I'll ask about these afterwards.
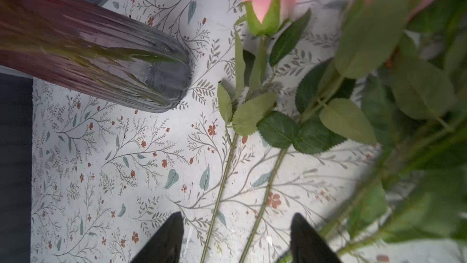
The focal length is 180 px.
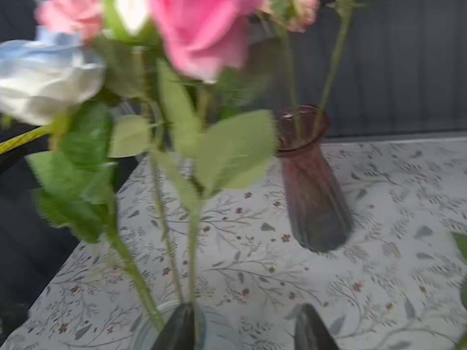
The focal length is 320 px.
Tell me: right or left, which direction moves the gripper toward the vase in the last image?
Right.

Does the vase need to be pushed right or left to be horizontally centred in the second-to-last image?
Right.

